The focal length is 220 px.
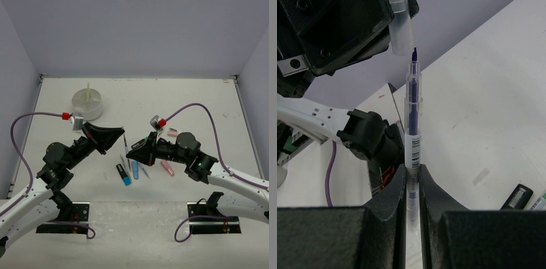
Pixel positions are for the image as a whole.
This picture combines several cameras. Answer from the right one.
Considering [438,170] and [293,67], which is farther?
[438,170]

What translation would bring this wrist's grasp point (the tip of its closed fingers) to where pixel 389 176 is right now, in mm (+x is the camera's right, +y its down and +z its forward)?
(-52, 72, 340)

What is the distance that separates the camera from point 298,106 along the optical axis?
433mm

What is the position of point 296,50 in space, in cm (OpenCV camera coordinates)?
(-7.8, -5.7, 15.1)

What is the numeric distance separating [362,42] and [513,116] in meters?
0.367

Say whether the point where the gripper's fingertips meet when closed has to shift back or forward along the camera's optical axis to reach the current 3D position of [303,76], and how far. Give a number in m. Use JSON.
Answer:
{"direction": "forward", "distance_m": 0.123}

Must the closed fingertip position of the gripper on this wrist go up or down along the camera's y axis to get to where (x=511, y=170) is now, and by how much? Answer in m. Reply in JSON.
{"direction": "down", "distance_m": 0.038}

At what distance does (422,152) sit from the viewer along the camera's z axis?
1.621 ft

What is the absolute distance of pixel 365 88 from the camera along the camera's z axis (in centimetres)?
71.9

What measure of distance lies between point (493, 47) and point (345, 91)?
1.484 feet

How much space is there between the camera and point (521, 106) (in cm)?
40.8

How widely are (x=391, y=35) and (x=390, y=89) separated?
611 millimetres

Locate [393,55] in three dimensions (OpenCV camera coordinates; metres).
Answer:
(-0.054, -0.237, 0.664)

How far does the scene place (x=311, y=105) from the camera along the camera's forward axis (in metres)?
0.437

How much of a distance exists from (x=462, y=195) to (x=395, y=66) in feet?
1.525

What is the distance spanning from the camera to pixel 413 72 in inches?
4.20

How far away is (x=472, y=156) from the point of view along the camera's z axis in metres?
0.412

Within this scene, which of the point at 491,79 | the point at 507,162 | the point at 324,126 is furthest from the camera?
the point at 491,79

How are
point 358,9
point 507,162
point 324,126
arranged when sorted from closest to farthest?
1. point 358,9
2. point 507,162
3. point 324,126

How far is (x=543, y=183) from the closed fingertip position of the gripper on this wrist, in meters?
0.264

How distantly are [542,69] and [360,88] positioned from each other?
0.511 metres

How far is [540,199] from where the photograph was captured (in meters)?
0.306

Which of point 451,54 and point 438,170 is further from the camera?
point 451,54

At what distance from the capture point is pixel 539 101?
0.392 m

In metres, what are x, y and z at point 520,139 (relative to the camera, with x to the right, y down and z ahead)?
(0.189, 0.009, 0.376)

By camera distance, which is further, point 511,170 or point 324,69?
point 511,170

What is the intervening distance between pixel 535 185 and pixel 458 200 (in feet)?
0.409
